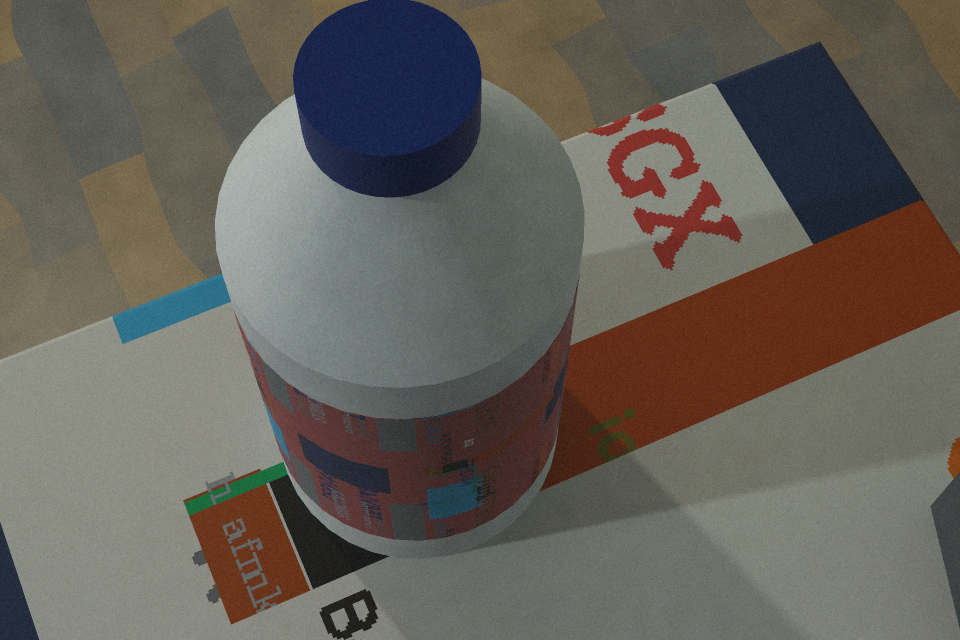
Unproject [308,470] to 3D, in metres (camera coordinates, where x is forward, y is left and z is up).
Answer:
(0.337, 0.037, -0.033)

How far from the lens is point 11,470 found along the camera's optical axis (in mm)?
379

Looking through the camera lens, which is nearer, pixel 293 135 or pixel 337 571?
pixel 293 135

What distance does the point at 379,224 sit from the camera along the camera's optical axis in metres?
0.26

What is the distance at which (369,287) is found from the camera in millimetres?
264

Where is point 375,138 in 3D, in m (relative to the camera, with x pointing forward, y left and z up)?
(0.241, 0.016, 0.028)

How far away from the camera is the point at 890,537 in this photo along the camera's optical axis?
372mm

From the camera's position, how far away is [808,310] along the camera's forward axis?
39.8 centimetres

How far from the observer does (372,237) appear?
10.19 inches

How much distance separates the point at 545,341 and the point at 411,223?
0.04m

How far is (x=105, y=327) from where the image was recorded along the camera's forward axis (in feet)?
1.30

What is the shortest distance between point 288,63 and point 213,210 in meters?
0.15

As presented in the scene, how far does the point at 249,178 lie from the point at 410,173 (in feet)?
0.15

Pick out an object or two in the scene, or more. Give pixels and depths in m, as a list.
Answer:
- bottle (405, 282): 0.263 m

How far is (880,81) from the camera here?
4.113 feet

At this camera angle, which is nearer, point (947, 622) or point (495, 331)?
point (495, 331)

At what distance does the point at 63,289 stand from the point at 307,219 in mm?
953

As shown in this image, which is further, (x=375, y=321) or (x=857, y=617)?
(x=857, y=617)
